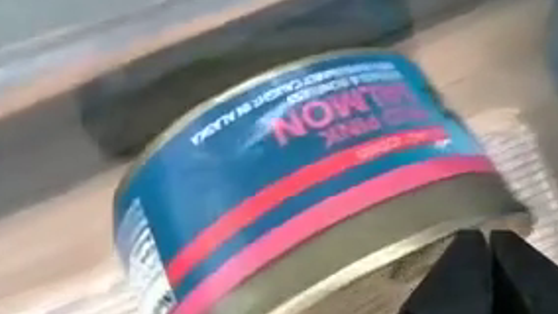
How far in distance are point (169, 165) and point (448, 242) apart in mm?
48

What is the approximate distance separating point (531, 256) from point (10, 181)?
0.155 meters

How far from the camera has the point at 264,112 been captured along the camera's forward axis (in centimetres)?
10.7

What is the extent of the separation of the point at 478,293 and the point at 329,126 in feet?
0.126

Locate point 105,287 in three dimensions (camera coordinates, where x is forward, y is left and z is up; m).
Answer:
(0.196, 0.048, -0.037)

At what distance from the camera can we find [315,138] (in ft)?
0.338

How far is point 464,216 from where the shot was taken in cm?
9.5

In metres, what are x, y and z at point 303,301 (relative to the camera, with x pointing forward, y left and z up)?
(0.094, -0.004, -0.021)

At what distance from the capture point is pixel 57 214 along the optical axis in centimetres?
20.2

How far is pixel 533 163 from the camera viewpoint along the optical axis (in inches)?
7.58

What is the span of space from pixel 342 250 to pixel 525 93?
0.131 meters

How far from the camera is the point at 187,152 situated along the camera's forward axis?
11.1 centimetres

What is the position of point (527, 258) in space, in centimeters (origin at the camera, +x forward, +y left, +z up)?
(8.7, -3.5, -1.5)

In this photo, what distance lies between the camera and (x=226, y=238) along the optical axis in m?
0.102

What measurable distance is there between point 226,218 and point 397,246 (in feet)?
0.089

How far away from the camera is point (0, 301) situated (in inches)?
7.81

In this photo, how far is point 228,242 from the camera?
10.1 cm
